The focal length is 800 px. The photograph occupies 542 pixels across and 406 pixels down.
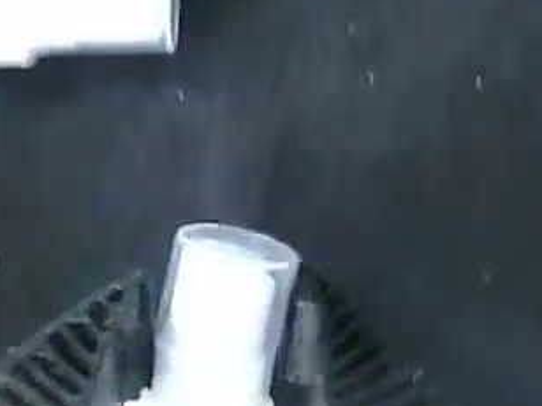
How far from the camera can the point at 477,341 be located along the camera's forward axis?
149mm

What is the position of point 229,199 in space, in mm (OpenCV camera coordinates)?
(-8, -1, 147)

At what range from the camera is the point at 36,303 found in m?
0.153

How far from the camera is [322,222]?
0.147 metres

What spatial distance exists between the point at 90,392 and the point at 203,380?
0.82 inches

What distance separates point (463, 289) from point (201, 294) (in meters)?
0.054

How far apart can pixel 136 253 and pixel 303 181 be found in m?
0.035

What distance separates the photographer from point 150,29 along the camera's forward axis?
125 millimetres

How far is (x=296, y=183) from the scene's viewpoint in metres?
0.145

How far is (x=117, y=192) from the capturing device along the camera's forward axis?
148 millimetres

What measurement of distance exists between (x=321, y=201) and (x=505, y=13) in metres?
0.045

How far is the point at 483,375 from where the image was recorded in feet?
0.493

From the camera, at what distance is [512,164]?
14.3 cm

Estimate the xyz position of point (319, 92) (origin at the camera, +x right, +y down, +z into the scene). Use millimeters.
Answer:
(9, -20, 142)

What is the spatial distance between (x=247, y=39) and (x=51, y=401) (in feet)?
0.236

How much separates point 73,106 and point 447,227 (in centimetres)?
7.2

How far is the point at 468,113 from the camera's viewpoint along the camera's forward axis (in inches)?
5.57

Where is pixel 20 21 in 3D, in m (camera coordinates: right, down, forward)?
(-0.038, -0.027, 0.118)
